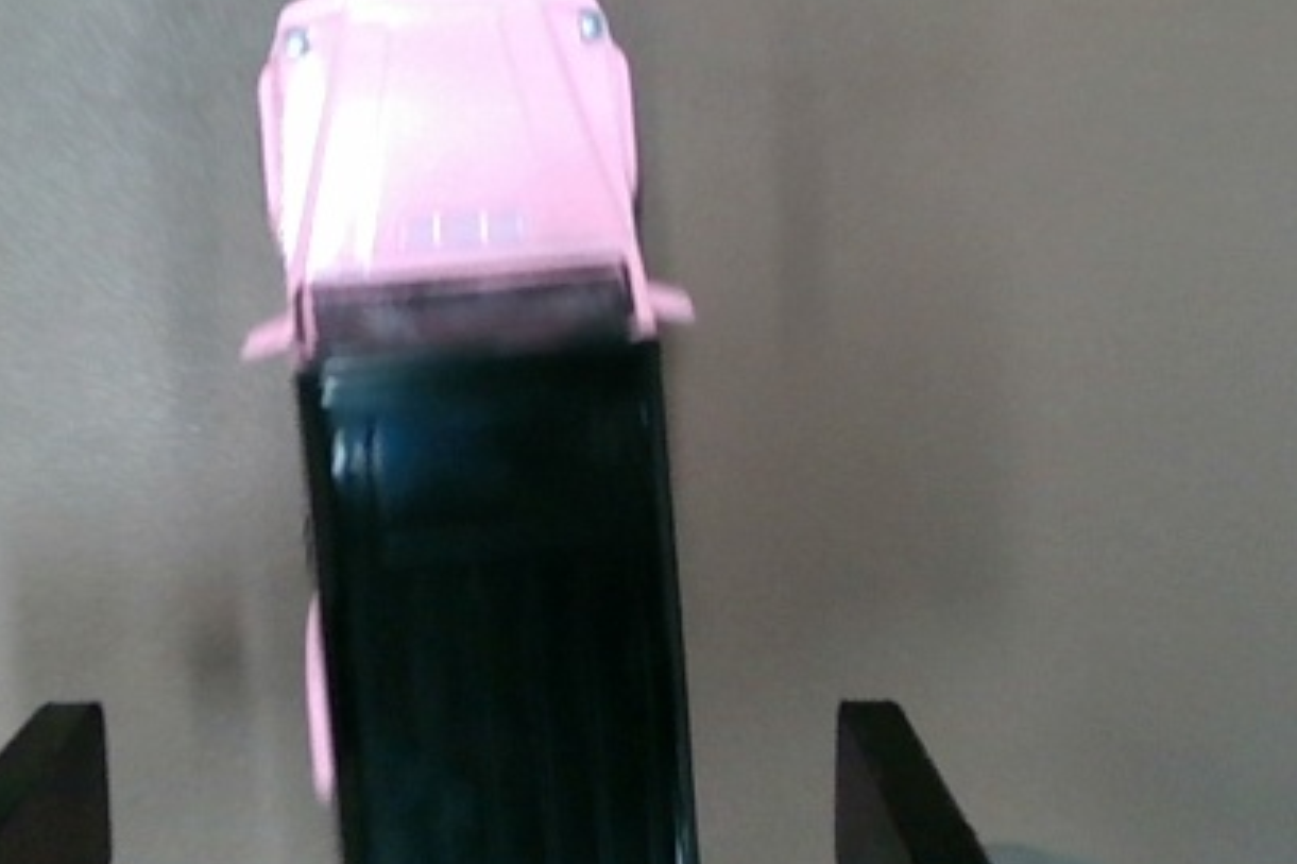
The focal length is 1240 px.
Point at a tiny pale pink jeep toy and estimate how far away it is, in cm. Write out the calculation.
Position in the image: (473, 314)
Edges: (308, 472), (668, 467)
Apparent size = sqrt((668 - 308)^2 + (472 - 467)^2) = 360 px
Real size ≈ 4.1 cm
Distance = focal length * real size / apparent size = 1240 * 4.1 / 360 = 14.1 cm
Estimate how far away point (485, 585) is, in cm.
14.0
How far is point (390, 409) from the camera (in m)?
0.139
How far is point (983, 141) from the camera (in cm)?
19.1
